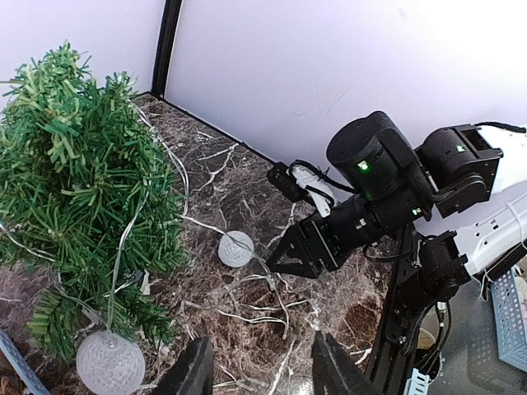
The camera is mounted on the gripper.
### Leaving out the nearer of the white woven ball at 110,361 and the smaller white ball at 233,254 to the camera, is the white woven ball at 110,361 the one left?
No.

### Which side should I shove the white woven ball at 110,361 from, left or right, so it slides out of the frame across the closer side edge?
Right.

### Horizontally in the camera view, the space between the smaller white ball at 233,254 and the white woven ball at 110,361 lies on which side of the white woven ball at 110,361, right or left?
Right.

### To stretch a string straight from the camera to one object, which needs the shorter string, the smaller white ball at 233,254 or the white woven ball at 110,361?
The white woven ball.

